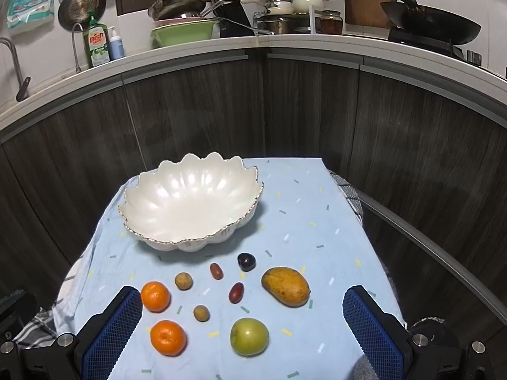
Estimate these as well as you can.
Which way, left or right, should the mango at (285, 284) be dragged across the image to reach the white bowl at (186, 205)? left
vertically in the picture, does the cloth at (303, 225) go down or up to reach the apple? down
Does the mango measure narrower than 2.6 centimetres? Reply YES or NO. NO
